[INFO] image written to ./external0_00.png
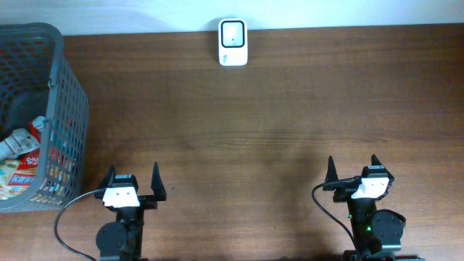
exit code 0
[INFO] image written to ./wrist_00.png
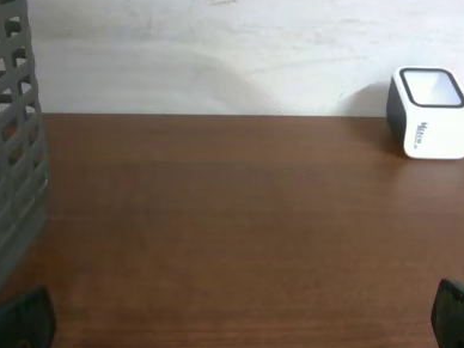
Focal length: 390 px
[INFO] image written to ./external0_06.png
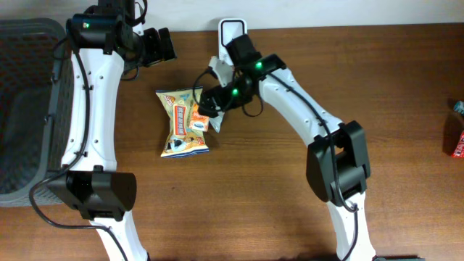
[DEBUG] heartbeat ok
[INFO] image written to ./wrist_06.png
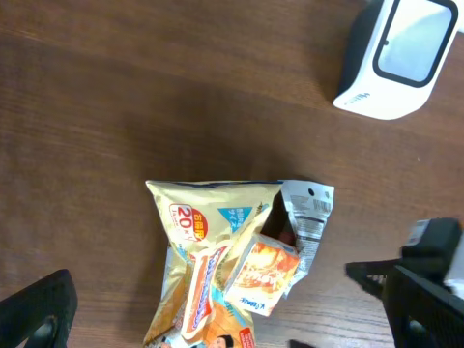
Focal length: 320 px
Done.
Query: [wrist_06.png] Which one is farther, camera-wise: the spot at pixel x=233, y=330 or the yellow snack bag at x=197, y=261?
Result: The spot at pixel x=233, y=330
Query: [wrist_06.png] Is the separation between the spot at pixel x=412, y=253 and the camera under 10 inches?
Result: Yep
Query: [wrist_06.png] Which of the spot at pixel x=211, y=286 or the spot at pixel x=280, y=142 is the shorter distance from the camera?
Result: The spot at pixel x=211, y=286
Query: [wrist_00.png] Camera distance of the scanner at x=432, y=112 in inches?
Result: 18.6 inches
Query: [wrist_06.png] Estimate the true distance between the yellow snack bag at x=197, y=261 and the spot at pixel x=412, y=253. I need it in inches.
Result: 6.6 inches
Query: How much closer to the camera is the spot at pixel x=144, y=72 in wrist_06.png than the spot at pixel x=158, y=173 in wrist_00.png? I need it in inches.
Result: 5.6 inches
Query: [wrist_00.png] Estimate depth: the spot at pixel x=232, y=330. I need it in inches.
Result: 11.3 inches
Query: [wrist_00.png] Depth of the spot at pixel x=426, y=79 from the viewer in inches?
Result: 20.4 inches
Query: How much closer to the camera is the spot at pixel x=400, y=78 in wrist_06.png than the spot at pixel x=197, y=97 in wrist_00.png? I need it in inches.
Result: 11.9 inches
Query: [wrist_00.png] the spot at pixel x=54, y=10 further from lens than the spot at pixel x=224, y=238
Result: Yep
